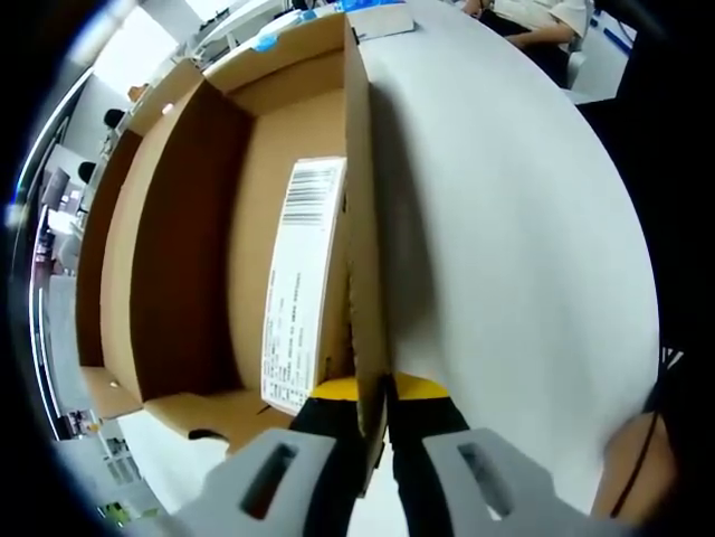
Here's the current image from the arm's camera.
**Question:** Range to the point at (465, 335)? A rough figure will do. Tell me briefly.
**Answer:** 14 cm, roughly.

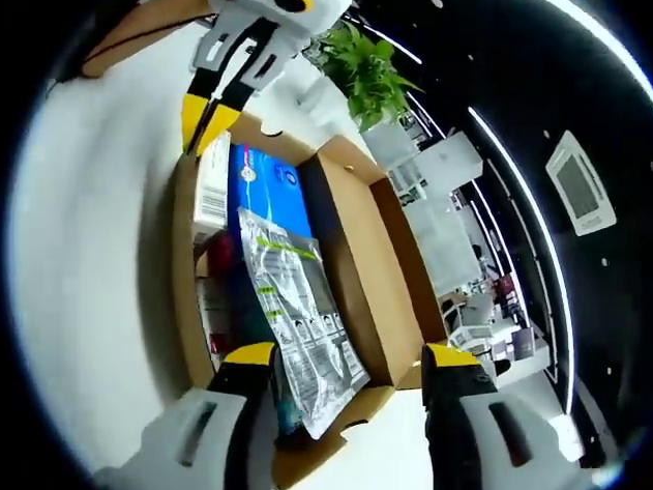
**Question:** Range to the point at (488, 230)? A rough figure will do. Tell me briefly.
**Answer:** 417 cm, roughly.

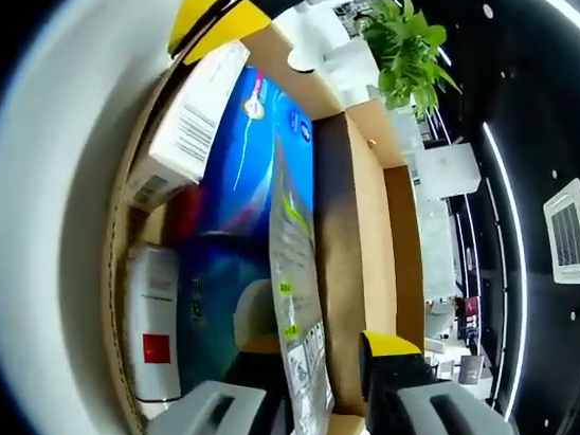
**Question:** Range to the point at (406, 101)? A rough figure will do. Tell me briefly.
**Answer:** 50 cm, roughly.

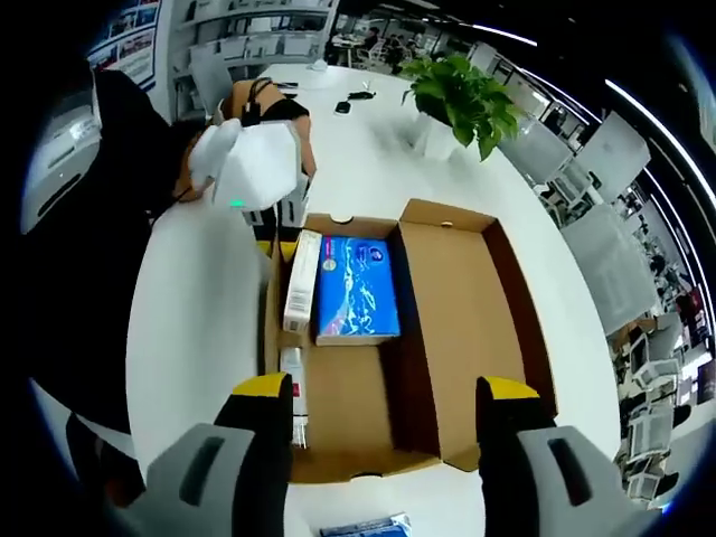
**Question:** Range to the point at (403, 384)? A rough figure will do. Tell me briefly.
**Answer:** 26 cm, roughly.

